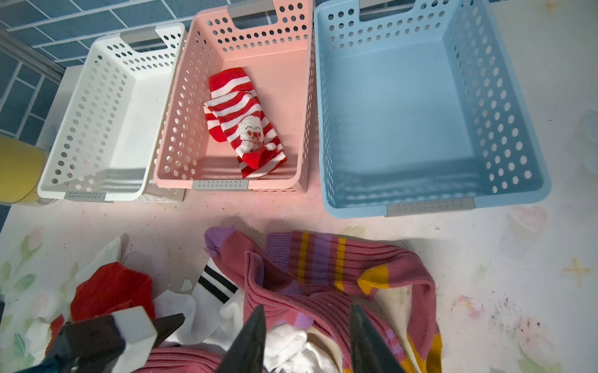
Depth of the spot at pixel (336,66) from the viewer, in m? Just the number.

0.373

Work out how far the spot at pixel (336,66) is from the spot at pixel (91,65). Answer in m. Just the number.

0.456

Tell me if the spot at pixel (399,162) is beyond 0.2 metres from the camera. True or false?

true

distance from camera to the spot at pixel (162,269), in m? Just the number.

0.348

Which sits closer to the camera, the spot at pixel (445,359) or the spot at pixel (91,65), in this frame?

spot at pixel (445,359)

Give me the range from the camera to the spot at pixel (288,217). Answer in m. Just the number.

0.326

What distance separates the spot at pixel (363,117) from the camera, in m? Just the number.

0.340

